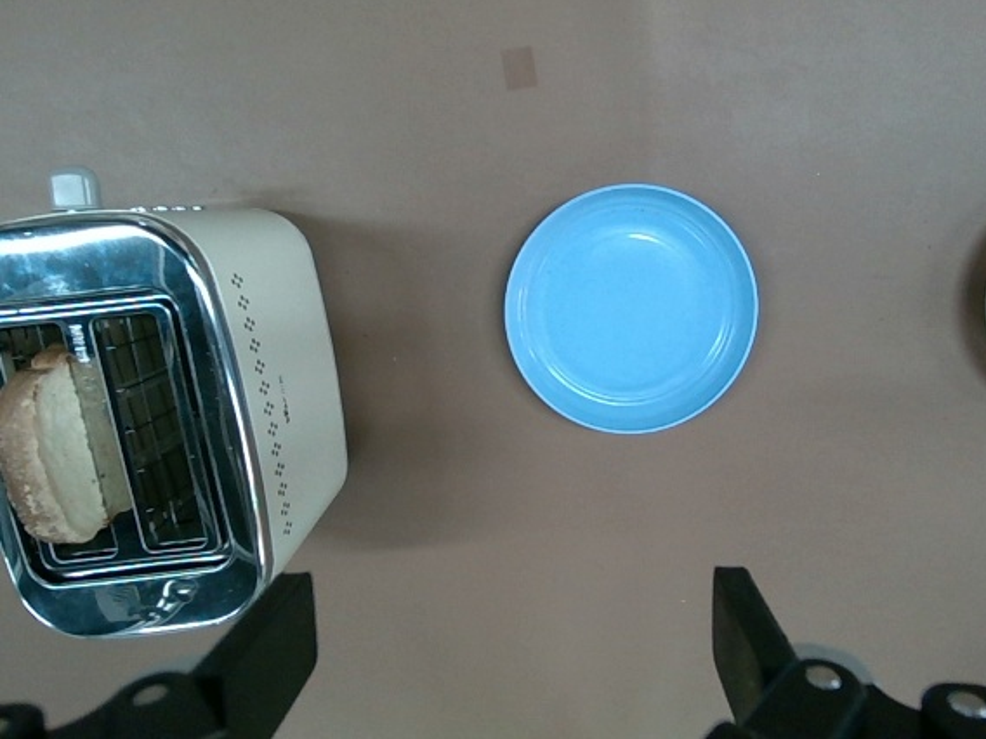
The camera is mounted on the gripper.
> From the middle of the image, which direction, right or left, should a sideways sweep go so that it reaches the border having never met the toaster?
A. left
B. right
B
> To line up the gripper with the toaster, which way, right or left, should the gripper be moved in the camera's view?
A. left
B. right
A
